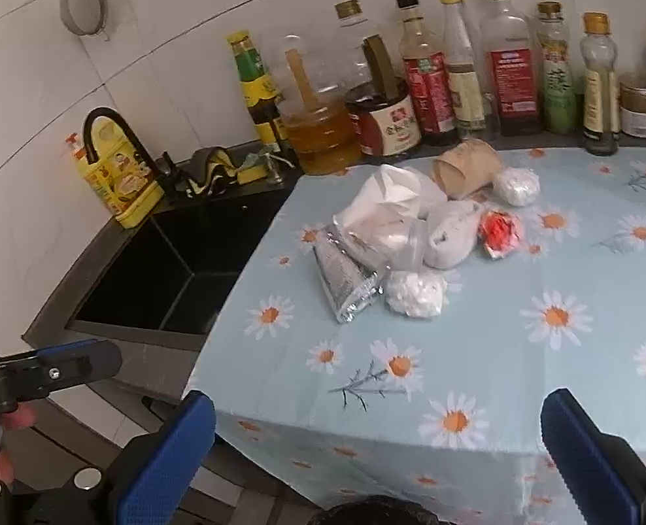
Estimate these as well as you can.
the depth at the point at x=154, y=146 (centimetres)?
90.4 centimetres
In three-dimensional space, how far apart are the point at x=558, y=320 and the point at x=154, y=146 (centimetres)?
92.9 centimetres
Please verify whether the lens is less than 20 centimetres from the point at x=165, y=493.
yes
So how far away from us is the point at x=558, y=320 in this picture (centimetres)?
31.0 centimetres
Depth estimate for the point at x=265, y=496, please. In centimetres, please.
114.4 centimetres
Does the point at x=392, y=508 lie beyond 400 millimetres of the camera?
yes
